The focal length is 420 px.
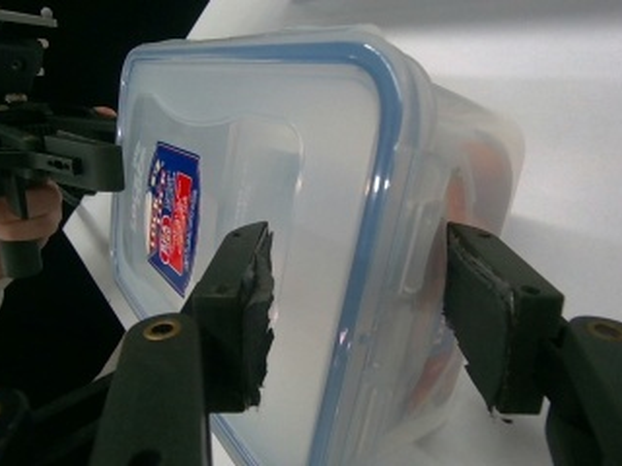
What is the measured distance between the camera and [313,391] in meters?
0.096

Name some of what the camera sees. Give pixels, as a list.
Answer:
- lid (315, 261)

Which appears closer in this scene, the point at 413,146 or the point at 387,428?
the point at 413,146

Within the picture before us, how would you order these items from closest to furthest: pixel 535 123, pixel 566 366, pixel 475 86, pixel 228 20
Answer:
pixel 566 366 < pixel 535 123 < pixel 475 86 < pixel 228 20

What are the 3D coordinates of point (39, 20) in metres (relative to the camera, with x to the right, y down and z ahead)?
(-0.157, -0.124, 0.247)

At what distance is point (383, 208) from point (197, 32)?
0.482 m

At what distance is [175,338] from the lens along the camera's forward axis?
0.211 ft

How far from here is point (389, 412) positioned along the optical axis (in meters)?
0.101

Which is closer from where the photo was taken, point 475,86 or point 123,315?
point 475,86

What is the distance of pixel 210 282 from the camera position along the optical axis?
7.4 centimetres

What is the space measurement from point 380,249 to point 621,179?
0.115 m

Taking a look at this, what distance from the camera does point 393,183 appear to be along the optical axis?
0.268 feet

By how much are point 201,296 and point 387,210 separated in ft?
0.126

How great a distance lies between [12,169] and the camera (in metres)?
0.214

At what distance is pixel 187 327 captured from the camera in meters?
0.067

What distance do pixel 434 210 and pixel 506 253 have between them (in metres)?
0.017

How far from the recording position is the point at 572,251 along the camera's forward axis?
0.480ft

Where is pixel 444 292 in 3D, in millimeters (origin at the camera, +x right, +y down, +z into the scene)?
(32, 14, 99)
